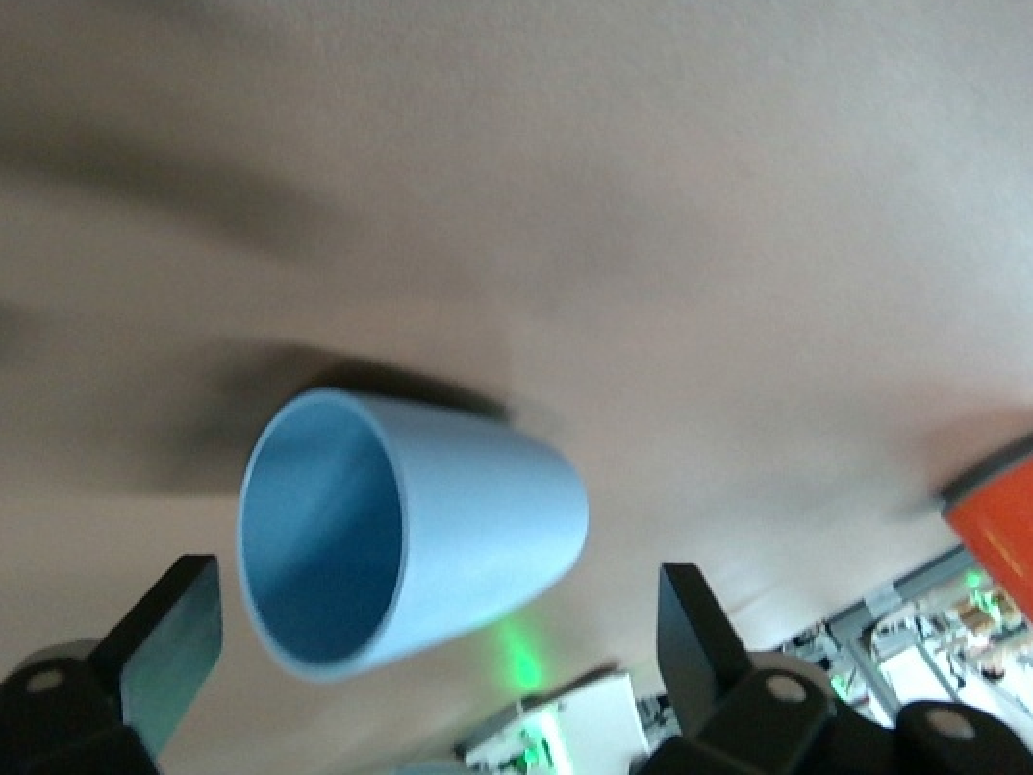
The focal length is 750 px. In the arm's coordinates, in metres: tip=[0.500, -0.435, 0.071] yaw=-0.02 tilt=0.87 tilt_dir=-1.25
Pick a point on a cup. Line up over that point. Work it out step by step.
Cup: pixel (443, 516)
Going straight down, the gripper lands at: (378, 432)
Error right in the picture ≈ 0.009 m
Error up in the picture ≈ -0.020 m
Picture right, in the arm's axes = (cos(yaw), sin(yaw)) = (cos(-0.02), sin(-0.02)) = (1.000, -0.020)
Picture up, in the arm's axes = (-sin(yaw), cos(yaw)) = (0.020, 1.000)
Move = error right × picture right + error up × picture up = 0.009 × (1.000, -0.020) + (-0.020) × (0.020, 1.000) = (0.009, -0.020) m
Target = tip + move = (0.500, -0.435) + (0.009, -0.020) = (0.509, -0.455) m
Length of the move = √(0.009² + (-0.020)²) = 0.022 m
Lined up before the move (within 0.02 m)? 0.022 ≥ 0.02, so no
